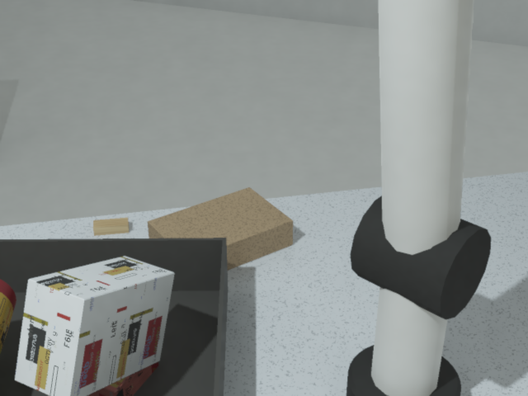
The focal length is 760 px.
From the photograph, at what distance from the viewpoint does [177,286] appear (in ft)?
2.921

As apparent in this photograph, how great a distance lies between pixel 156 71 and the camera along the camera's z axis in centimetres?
340.3

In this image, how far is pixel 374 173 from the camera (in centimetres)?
260.3

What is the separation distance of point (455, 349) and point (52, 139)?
2.270m

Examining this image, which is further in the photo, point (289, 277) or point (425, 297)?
point (289, 277)

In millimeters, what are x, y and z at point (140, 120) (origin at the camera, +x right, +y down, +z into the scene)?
(-481, -304, 2968)

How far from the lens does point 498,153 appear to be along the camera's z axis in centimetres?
272.7

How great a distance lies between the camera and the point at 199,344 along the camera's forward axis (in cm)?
81.5

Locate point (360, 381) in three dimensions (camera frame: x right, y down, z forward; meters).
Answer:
(0.092, 0.174, 0.723)

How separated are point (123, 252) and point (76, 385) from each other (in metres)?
0.248

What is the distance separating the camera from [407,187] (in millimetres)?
577

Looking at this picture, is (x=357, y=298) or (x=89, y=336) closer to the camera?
(x=89, y=336)

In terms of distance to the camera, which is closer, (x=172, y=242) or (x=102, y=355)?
(x=102, y=355)

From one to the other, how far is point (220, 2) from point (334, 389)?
3.614 m

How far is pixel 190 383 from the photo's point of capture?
30.14 inches

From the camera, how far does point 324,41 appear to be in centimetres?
373.8

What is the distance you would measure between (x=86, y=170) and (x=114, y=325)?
2.026 meters

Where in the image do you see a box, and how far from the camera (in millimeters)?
(233, 221), 956 millimeters
